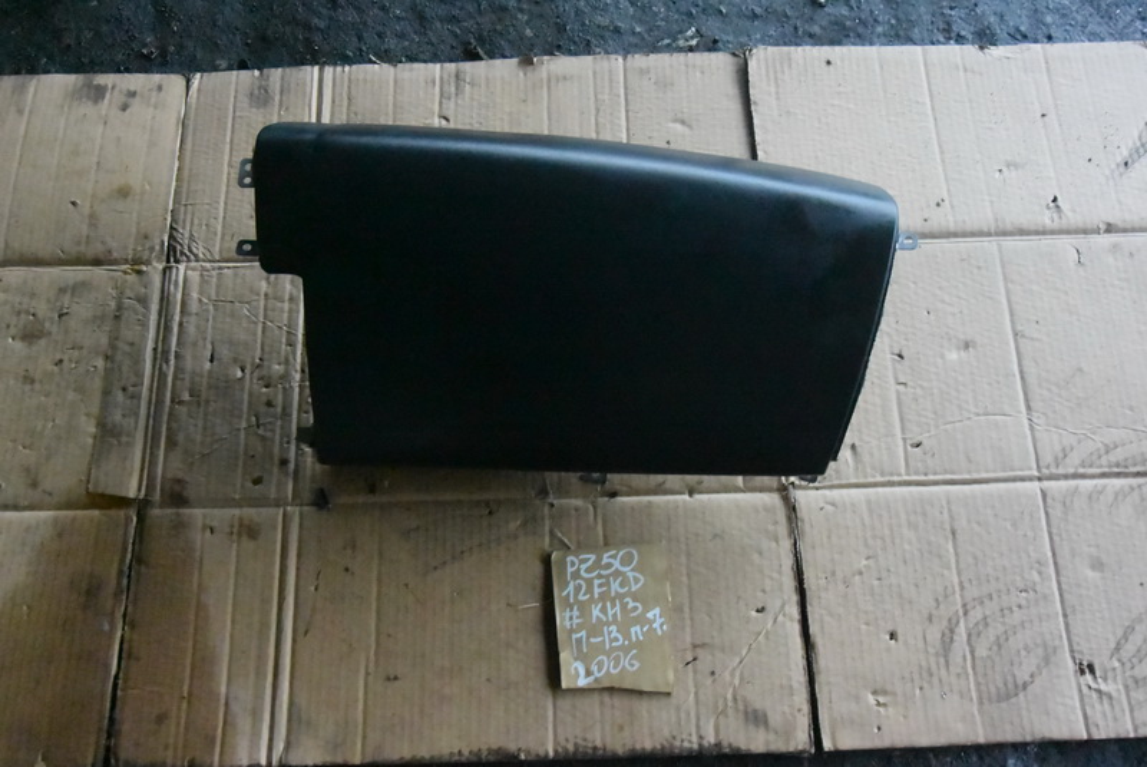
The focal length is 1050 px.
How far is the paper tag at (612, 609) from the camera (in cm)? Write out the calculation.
Endpoints: (612, 547), (612, 689)
Actual size ≈ 11.7 cm
Size in pixels = 689 - 547 = 142 px
Depth = focal length × actual size / size in pixels = 1050 × 11.7 / 142 = 86.5 cm
